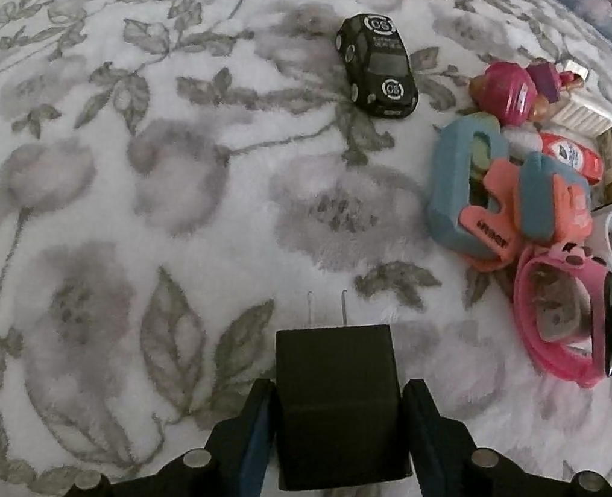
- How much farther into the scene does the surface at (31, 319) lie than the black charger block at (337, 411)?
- 0.9 inches
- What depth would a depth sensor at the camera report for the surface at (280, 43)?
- 7.6 inches
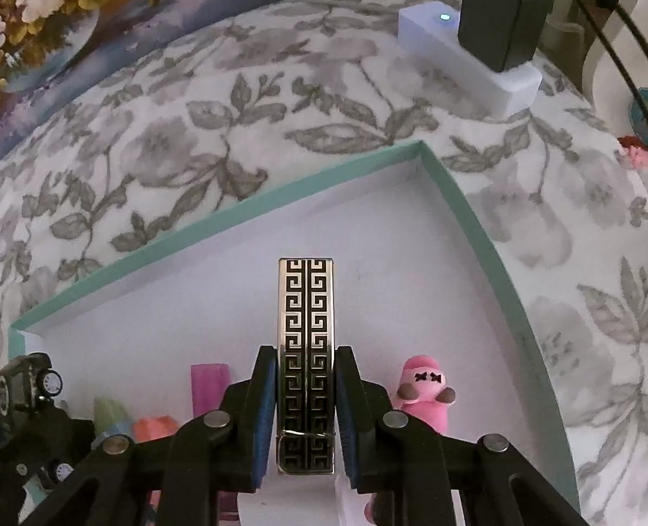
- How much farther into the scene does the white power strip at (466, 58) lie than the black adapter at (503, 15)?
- 1.9 inches
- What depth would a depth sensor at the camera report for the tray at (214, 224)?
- 6.2 inches
